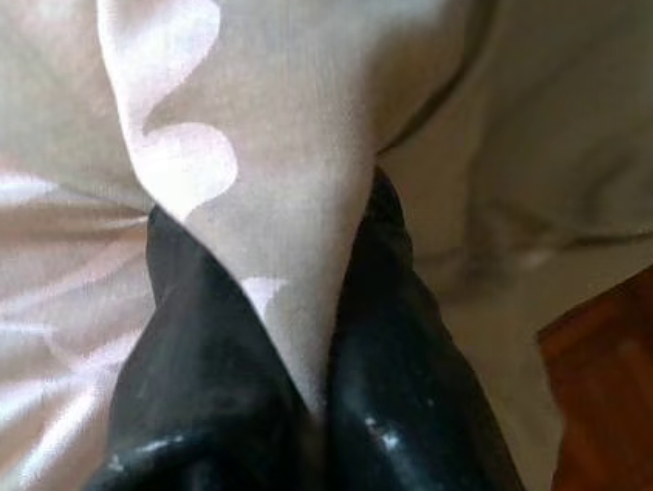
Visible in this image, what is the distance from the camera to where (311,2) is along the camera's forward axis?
63mm

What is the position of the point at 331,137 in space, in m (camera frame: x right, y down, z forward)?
(0.000, -0.010, 0.060)

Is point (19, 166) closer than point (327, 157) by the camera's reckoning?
No

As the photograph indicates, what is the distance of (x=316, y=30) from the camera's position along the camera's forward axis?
0.204ft

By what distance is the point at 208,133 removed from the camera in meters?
0.062

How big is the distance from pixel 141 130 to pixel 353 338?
3.1 centimetres

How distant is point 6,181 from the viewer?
0.093 m

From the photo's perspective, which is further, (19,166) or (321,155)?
(19,166)

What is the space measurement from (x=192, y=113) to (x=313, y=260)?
20 millimetres

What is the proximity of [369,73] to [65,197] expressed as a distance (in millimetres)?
57

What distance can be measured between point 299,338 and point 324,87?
24 millimetres

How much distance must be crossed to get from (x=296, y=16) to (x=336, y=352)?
0.033 metres

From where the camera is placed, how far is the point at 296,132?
0.196 feet

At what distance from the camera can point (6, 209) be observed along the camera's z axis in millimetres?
94

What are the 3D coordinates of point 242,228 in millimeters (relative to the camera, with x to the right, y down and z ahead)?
(-8, -2, 59)

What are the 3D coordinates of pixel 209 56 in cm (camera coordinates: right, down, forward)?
(-1.2, -1.9, 6.2)

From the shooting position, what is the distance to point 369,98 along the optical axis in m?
0.062

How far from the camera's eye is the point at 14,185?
0.306 feet

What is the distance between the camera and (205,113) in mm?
62
